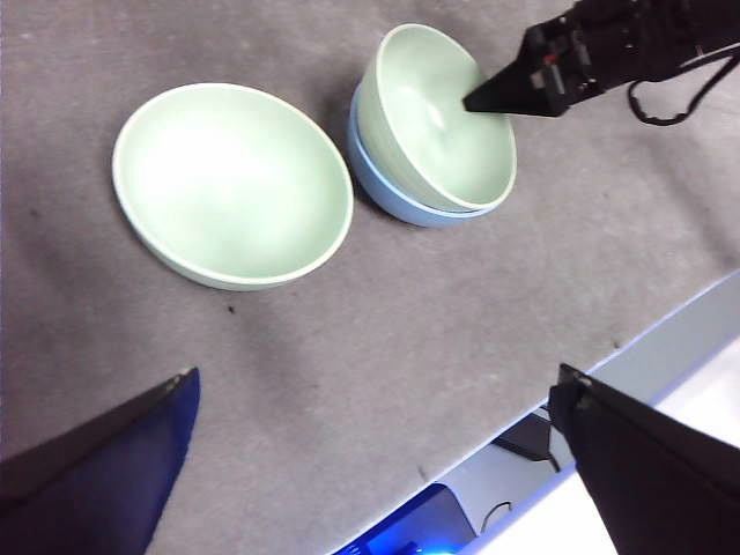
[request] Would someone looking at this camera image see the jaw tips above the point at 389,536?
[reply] Yes.
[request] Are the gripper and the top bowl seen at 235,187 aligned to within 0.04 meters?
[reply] No.
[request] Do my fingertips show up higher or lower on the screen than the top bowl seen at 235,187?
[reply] In the image, the fingertips appear lower than the top bowl seen at 235,187.
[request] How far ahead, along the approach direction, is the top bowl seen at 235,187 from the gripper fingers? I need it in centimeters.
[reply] Close to 24.6 centimeters.
